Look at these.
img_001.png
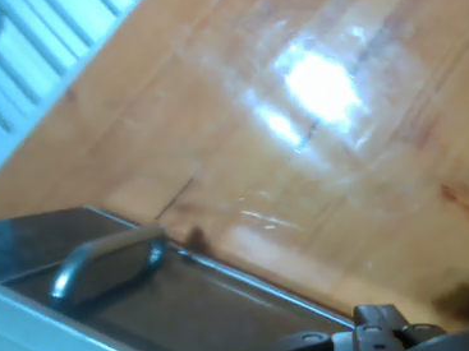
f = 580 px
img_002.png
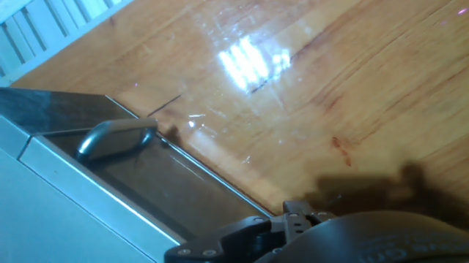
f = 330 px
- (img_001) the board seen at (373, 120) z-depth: 55.3 centimeters
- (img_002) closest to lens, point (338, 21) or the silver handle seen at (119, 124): The silver handle seen at (119, 124)
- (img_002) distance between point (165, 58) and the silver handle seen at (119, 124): 21.5 centimeters
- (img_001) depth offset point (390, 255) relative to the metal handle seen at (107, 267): 12.2 centimeters
